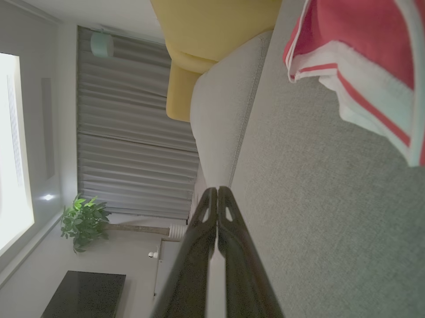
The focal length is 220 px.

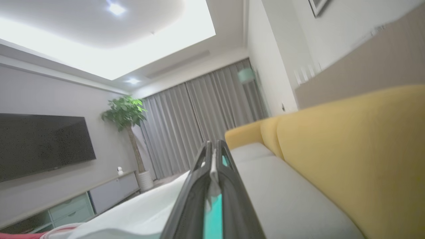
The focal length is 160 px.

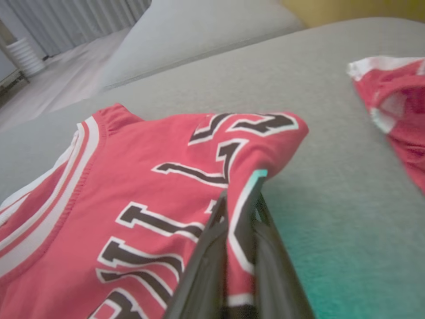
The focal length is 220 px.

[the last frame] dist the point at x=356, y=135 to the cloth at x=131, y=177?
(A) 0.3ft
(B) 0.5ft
B
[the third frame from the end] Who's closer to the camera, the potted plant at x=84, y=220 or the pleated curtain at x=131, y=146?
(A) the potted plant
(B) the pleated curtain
A
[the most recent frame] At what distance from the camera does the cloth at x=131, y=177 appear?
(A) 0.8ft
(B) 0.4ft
B
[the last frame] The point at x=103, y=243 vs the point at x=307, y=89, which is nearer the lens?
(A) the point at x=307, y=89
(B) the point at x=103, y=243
B
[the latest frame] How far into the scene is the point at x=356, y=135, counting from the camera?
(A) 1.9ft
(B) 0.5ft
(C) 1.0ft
B
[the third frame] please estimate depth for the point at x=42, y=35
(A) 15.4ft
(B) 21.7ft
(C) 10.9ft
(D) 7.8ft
C
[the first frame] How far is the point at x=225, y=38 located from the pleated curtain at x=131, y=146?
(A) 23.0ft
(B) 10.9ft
B
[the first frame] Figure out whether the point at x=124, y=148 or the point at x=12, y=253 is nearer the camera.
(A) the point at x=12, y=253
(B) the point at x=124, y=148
A
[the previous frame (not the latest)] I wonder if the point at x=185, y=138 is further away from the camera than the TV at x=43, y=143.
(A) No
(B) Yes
B
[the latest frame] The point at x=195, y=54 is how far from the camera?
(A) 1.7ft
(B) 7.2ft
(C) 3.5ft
A
